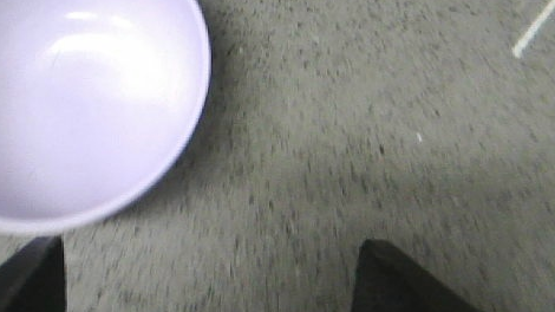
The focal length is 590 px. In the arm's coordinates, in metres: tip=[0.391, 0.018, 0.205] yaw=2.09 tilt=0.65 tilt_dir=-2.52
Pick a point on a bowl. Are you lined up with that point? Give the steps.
Bowl: pixel (47, 73)
Where the gripper would land if lowered vertically: (232, 293)
Offset right in the image: about -0.093 m
Offset up in the image: about 0.106 m
Image right, in the arm's axes = (cos(yaw), sin(yaw)) = (cos(2.09), sin(2.09)) = (-0.496, 0.868)
Image up, in the arm's axes = (-sin(yaw), cos(yaw)) = (-0.868, -0.496)
Move = offset right * image right + offset up * image up = -0.093 * (-0.496, 0.868) + 0.106 * (-0.868, -0.496) = (-0.046, -0.133) m
New position = tip + move = (0.391, 0.018) + (-0.046, -0.133) = (0.345, -0.115) m
Distance to move = sqrt((-0.046)^2 + (-0.133)^2) = 0.141 m
Lined up (within 0.02 m)? 0.141 >= 0.02, so no
